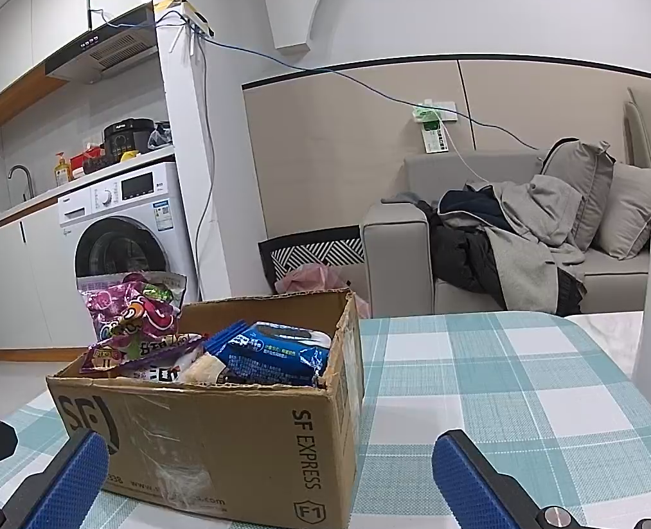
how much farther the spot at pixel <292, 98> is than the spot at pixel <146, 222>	0.51 m
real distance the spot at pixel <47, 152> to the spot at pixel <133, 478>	2.86 m
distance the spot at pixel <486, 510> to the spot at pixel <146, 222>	1.73 m
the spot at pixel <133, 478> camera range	0.23 m
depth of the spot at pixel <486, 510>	0.07 m
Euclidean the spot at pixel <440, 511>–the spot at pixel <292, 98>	2.19 m
